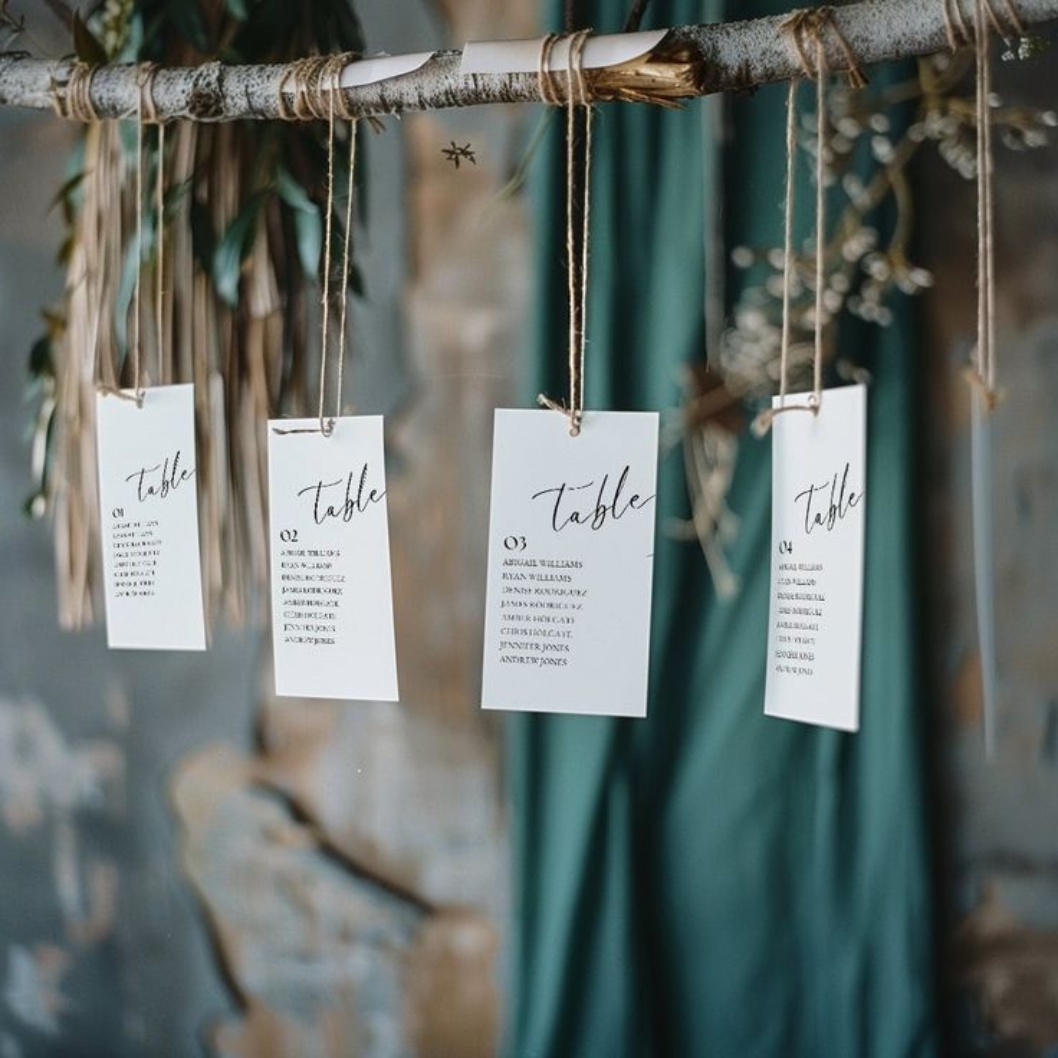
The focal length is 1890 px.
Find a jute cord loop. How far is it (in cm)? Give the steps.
Location: (812, 68)
Edges: (792, 410), (818, 7)
Size in the image = √((818 - 792)² + (410 - 7)²) = 404 px
Actual size ≈ 18.7 cm
Distance from the camera = focal length × actual size / size in the image = 1890 × 18.7 / 404 = 87.5 cm
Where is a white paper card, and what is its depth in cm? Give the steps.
Location: (817, 561)
Edges: (811, 722), (825, 391)
Size in the image = √((825 - 811)² + (722 - 391)²) = 331 px
Actual size ≈ 15.3 cm
Distance from the camera = focal length × actual size / size in the image = 1890 × 15.3 / 331 = 87.4 cm
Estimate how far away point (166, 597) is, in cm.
100.5
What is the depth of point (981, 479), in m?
1.320
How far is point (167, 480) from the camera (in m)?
0.997
